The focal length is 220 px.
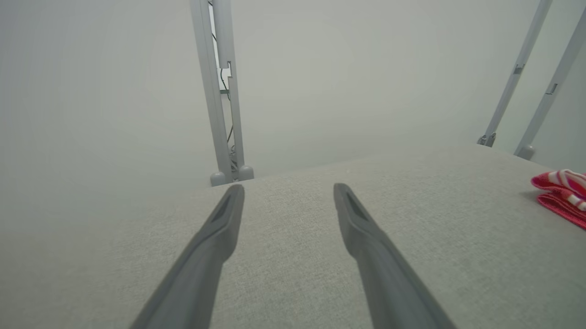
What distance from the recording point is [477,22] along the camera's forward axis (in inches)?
24.00

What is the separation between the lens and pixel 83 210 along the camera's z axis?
1.651 ft

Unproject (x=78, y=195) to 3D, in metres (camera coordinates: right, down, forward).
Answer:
(-0.480, 0.044, 0.484)

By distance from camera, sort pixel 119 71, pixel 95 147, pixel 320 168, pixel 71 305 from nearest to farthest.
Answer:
pixel 71 305 → pixel 320 168 → pixel 119 71 → pixel 95 147

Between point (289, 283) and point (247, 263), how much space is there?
0.040 meters

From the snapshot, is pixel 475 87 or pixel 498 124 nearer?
pixel 475 87

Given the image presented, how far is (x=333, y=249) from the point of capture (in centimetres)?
20.4

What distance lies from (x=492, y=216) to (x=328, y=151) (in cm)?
46.7

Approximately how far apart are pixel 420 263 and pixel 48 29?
2.041ft

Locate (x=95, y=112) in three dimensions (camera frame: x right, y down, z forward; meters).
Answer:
(-0.384, -0.124, 0.423)

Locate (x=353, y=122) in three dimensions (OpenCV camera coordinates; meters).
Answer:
(0.179, -0.156, 0.660)

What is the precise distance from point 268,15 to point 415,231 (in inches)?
19.04

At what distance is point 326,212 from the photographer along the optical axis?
0.824 feet

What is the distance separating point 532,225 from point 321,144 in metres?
0.485

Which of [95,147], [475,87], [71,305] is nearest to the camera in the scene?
[71,305]

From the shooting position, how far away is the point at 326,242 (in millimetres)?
211

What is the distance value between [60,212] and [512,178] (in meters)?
0.887

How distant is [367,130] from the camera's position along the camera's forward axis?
0.691 metres

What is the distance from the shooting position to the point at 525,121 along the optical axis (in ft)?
2.725

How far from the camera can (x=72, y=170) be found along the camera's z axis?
0.455m

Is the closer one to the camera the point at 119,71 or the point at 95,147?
the point at 119,71

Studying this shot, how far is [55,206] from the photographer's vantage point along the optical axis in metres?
0.476

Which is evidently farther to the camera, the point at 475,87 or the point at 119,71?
the point at 475,87
